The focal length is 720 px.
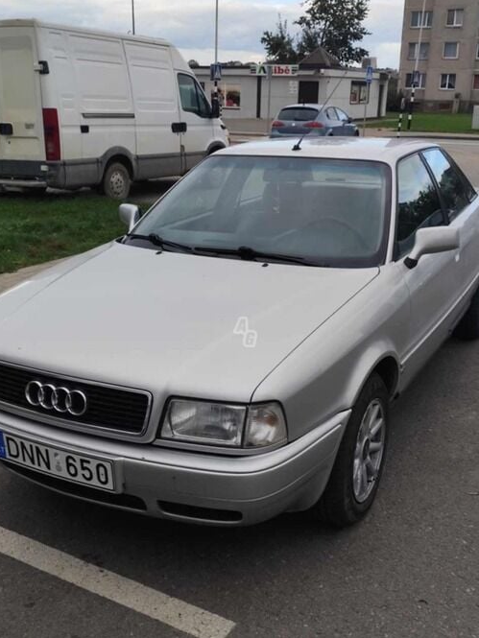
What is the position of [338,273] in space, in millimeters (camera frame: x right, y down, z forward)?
(470, -214, 3432)

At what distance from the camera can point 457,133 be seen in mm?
35514

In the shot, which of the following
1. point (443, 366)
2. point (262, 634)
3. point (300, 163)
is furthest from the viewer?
point (443, 366)

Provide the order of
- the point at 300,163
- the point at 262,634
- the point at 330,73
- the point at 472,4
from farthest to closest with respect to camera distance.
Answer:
the point at 472,4 → the point at 330,73 → the point at 300,163 → the point at 262,634

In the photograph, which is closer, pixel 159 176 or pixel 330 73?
pixel 159 176

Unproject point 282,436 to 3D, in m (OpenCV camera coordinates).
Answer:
(0.16, 0.42, 2.60)

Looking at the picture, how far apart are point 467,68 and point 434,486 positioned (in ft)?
225

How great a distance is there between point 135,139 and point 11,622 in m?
10.5

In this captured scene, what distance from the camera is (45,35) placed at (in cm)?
1054

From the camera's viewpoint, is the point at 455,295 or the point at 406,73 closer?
the point at 455,295

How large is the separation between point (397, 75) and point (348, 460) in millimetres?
73152

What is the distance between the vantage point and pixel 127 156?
1215cm

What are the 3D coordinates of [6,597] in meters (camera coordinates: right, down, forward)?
(-0.90, 1.08, 2.79)

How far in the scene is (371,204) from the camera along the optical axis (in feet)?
12.7

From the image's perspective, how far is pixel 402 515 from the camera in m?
3.34

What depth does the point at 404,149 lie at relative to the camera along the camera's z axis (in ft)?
15.1

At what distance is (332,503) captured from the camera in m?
3.05

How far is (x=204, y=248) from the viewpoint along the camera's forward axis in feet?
12.4

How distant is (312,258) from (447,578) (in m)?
1.60

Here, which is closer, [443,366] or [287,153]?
[287,153]

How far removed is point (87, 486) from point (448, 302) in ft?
8.78

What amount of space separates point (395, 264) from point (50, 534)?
6.81ft

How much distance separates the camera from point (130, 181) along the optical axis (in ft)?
41.0
